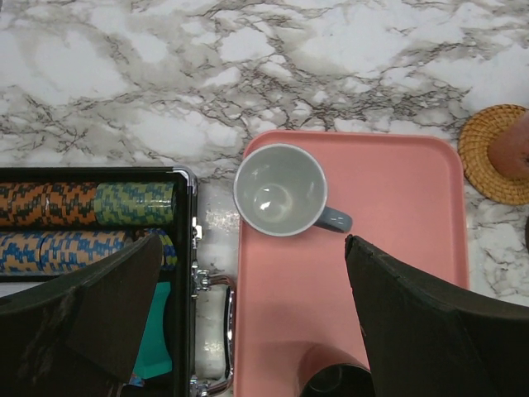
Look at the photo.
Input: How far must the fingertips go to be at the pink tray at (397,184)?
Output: 23.0 cm
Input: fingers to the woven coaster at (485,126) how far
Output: 31.7 cm
